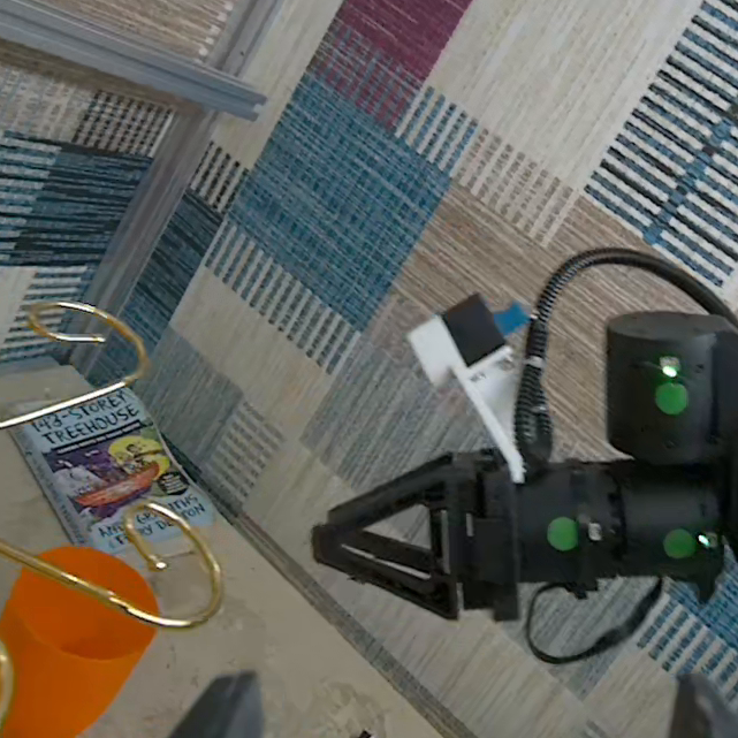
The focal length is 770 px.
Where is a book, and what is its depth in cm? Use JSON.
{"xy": [100, 461], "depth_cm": 77.1}
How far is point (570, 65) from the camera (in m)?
0.77
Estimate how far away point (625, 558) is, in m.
0.39
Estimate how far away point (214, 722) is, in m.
0.08
